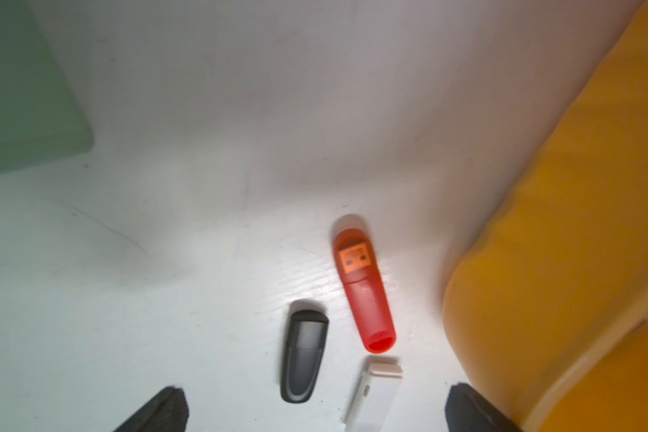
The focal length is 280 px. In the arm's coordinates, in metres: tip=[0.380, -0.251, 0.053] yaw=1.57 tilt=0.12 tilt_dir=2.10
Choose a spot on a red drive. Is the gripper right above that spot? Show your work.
Red drive: at (364, 294)
Spot straight below the gripper: (312, 325)
Error right in the picture: about 0.023 m
Error up in the picture: about 0.016 m
Picture right, in the arm's axes = (cos(yaw), sin(yaw)) = (cos(1.57), sin(1.57)) = (0.001, 1.000)
Picture up, in the arm's axes = (-sin(yaw), cos(yaw)) = (-1.000, 0.001)
Move = error right * picture right + error up * picture up = 0.023 * (0.001, 1.000) + 0.016 * (-1.000, 0.001) = (-0.016, 0.023) m
New position = tip + move = (0.380, -0.251) + (-0.016, 0.023) = (0.364, -0.228) m
Distance to move = sqrt((-0.016)^2 + 0.023^2) = 0.028 m
Lined up (within 0.02 m)? 0.028 >= 0.02, so no
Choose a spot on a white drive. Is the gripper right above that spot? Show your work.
White drive: at (372, 400)
Spot straight below the gripper: (312, 325)
Error right in the picture: about 0.033 m
Error up in the picture: about -0.053 m
Picture right, in the arm's axes = (cos(yaw), sin(yaw)) = (cos(1.57), sin(1.57)) = (0.001, 1.000)
Picture up, in the arm's axes = (-sin(yaw), cos(yaw)) = (-1.000, 0.001)
Move = error right * picture right + error up * picture up = 0.033 * (0.001, 1.000) + (-0.053) * (-1.000, 0.001) = (0.053, 0.033) m
New position = tip + move = (0.380, -0.251) + (0.053, 0.033) = (0.433, -0.218) m
Distance to move = sqrt(0.053^2 + 0.033^2) = 0.062 m
Lined up (within 0.02 m)? 0.062 >= 0.02, so no
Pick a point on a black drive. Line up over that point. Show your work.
Black drive: at (304, 358)
Spot straight below the gripper: (312, 325)
Error right in the picture: about -0.004 m
Error up in the picture: about -0.018 m
Picture right, in the arm's axes = (cos(yaw), sin(yaw)) = (cos(1.57), sin(1.57)) = (0.001, 1.000)
Picture up, in the arm's axes = (-sin(yaw), cos(yaw)) = (-1.000, 0.001)
Move = error right * picture right + error up * picture up = -0.004 * (0.001, 1.000) + (-0.018) * (-1.000, 0.001) = (0.018, -0.004) m
New position = tip + move = (0.380, -0.251) + (0.018, -0.004) = (0.398, -0.255) m
Distance to move = sqrt(0.018^2 + (-0.004)^2) = 0.018 m
Lined up to begin with (within 0.02 m)? 0.018 < 0.02, so yes
